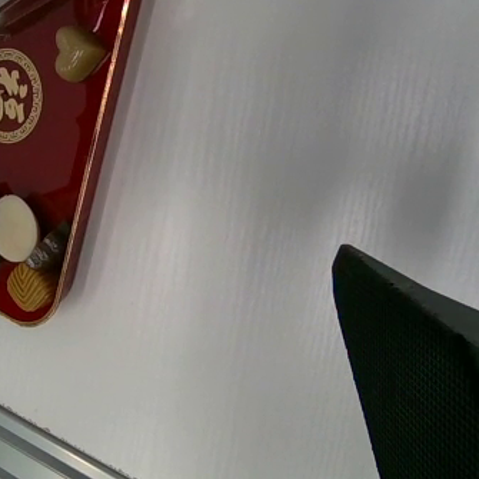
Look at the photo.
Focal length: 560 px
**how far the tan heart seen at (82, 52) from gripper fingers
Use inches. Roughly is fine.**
7 in.

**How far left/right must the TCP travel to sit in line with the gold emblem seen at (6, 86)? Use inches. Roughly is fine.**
4 in left.

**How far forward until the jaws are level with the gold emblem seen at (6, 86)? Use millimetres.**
174 mm.

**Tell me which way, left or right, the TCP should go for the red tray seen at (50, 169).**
Left.

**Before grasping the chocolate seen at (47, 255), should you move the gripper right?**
No.

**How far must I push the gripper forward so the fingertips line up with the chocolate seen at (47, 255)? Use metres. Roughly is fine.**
0.08 m.

